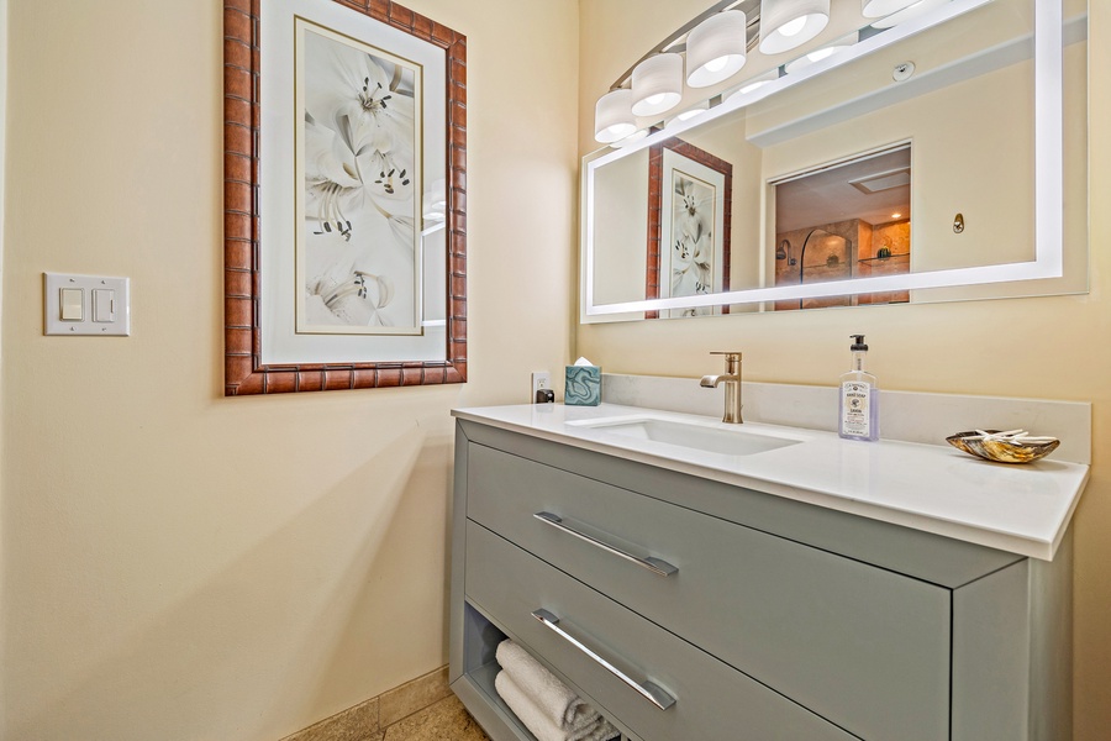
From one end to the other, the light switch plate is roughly 12.9 cm.
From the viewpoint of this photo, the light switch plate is 90.0 cm away.
